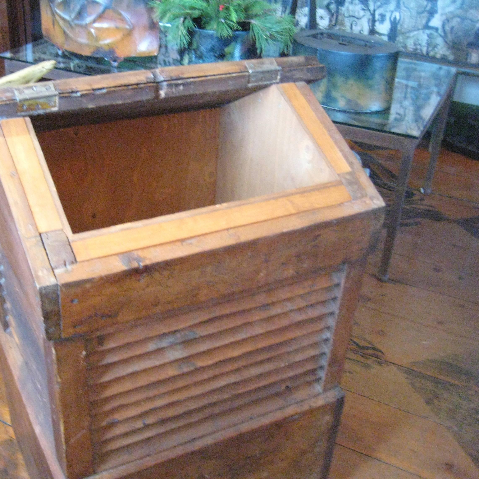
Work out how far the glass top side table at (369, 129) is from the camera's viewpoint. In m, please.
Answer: 2.22m
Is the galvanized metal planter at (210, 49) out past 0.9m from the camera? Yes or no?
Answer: yes
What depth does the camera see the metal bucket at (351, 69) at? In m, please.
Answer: 2.24m
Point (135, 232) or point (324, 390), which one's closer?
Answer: point (135, 232)
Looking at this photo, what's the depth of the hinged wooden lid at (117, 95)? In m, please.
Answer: 1.52m
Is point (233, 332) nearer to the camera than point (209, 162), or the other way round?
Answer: point (233, 332)
